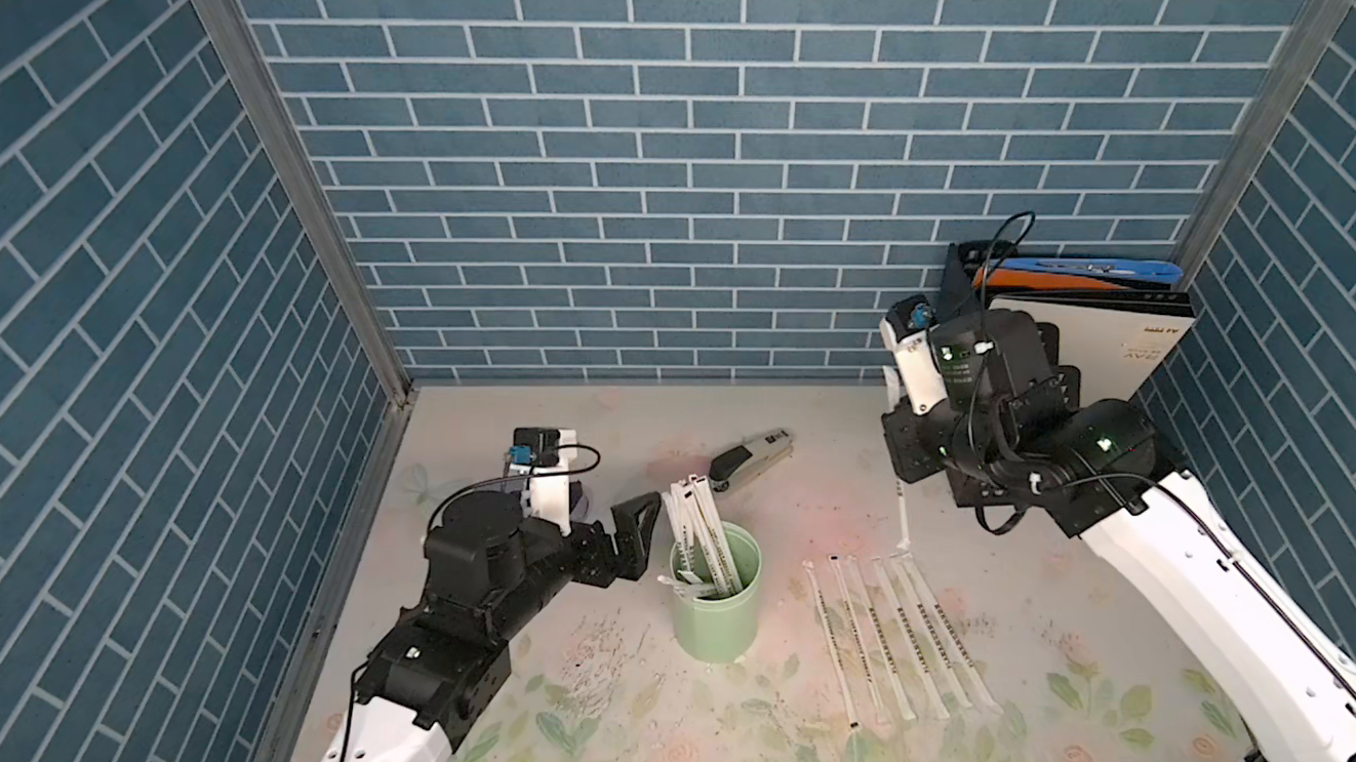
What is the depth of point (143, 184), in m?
0.722
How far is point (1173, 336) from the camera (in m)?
0.922
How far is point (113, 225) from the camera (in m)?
0.690
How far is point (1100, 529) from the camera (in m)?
0.473
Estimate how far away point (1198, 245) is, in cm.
104.5
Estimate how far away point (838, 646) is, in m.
0.944
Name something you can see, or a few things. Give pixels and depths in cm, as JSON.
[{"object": "green cylindrical cup", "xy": [721, 628], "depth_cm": 87.4}, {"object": "blue folder", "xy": [1120, 271], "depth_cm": 96.9}]
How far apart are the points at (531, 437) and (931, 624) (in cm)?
59.5
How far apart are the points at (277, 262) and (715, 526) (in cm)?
64.6
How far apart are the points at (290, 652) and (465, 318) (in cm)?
53.2
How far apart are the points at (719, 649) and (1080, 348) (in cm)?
58.8
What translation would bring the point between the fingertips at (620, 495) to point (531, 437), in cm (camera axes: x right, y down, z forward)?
-5.4, -5.5, -12.4
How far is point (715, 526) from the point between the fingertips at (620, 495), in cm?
16.3
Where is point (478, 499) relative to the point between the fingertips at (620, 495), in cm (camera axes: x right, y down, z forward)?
-8.0, -0.7, -17.7
